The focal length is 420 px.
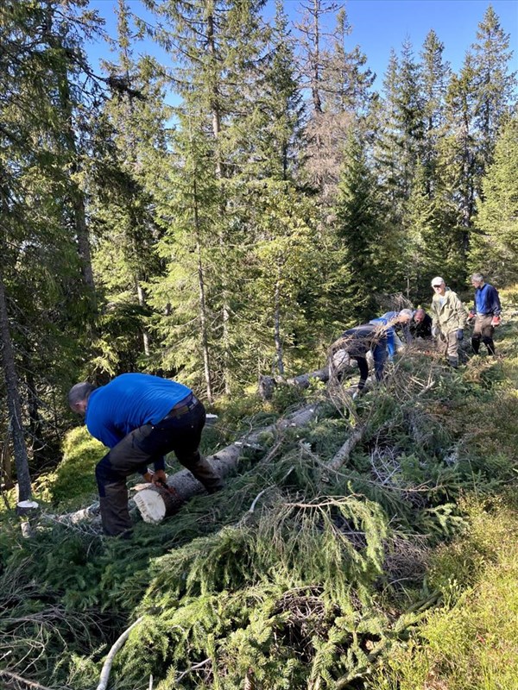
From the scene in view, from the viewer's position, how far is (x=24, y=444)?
6.77 meters

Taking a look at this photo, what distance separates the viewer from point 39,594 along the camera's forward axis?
2.85 metres

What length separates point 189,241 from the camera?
1155cm

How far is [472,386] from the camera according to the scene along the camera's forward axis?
6.41 meters

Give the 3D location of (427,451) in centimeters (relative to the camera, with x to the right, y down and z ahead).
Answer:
(192, 121, 475)

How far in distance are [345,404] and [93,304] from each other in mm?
7307

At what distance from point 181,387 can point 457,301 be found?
5812 mm

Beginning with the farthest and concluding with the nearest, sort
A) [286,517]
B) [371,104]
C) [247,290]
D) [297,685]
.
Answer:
[371,104] > [247,290] > [286,517] > [297,685]

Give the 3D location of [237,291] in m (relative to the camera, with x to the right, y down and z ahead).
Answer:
(-0.66, -1.68, 13.05)

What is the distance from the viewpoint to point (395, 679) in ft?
7.42

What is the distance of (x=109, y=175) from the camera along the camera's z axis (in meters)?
10.9

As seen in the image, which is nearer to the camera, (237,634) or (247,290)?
(237,634)

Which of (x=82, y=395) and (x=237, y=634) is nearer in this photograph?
(x=237, y=634)

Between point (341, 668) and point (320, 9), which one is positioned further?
point (320, 9)

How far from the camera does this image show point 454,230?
1203 inches

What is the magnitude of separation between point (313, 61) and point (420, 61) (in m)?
15.7

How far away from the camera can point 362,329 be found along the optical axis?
6570 mm

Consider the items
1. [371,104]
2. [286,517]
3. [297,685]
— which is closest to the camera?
[297,685]

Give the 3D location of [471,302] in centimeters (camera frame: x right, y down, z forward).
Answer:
(1167, -234, 2295)

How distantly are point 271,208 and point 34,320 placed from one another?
8.51m

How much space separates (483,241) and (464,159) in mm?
8967

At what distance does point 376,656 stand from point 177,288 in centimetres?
1069

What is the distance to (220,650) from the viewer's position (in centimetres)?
238
